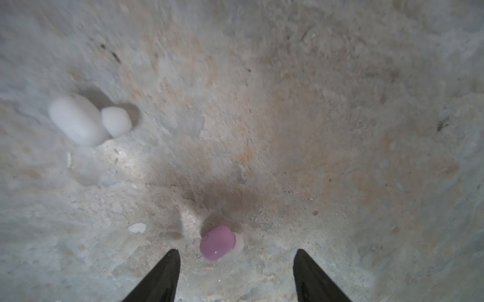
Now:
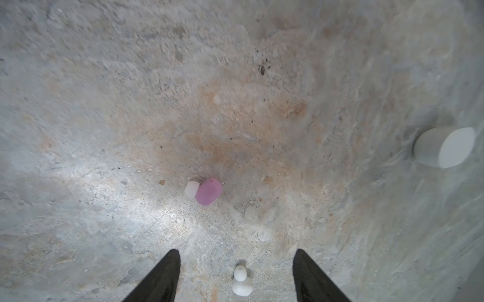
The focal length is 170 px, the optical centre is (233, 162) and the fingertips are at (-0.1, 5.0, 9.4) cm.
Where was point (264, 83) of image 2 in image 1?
[436, 139]
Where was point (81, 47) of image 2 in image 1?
[314, 73]
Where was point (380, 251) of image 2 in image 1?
out of view
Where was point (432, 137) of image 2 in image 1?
out of view
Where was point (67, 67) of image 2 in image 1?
[295, 89]
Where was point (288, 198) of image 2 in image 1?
[403, 251]
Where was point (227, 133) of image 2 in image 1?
[385, 179]
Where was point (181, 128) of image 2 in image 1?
[353, 166]
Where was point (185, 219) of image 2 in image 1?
[316, 251]
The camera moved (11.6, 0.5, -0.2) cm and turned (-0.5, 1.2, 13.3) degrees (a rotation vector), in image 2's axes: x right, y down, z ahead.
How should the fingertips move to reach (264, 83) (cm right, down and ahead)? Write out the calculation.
Match in image 1: (436, 139)
Lens distortion: small
With the camera's turn undone = (436, 139) rotated by (0.5, -1.2, -13.3) degrees = (417, 93)
Parallax in x = 417 - 264 = 153 px
Pixels from centre = 417 - 233 = 184 px
Depth = (focal length * move right - pixels from centre * move ahead) / parallax = (170 * 11.6 - 184 * (-0.2)) / 153 = (1972 - (-36.8)) / 153 = 2008.8 / 153 = 13.1 cm
Right of the camera ≈ 2.4 cm
Down from the camera ≈ -5.8 cm
Offset = (right, down, depth) - fingertips = (2.4, -5.8, 13.1) - (-0.1, 5.0, 9.4) = (2.5, -10.8, 3.7) cm
Between the fingers? no
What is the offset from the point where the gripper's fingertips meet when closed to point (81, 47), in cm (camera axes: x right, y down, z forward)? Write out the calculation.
Match in image 1: (314, 73)
Lens distortion: small
With the camera's turn undone = (314, 73) rotated by (0.5, -1.2, -13.3) degrees = (287, 56)
Parallax in x = 287 - 81 = 206 px
Pixels from centre = 287 - 233 = 54 px
Depth = (focal length * move right - pixels from centre * move ahead) / parallax = (170 * 11.6 - 54 * (-0.2)) / 206 = (1972 - (-10.8)) / 206 = 1982.8 / 206 = 9.6 cm
Right of the camera ≈ -8.5 cm
Down from the camera ≈ -6.2 cm
Offset = (right, down, depth) - fingertips = (-8.5, -6.2, 9.6) - (-0.1, 5.0, 9.4) = (-8.4, -11.2, 0.2) cm
Between the fingers? no
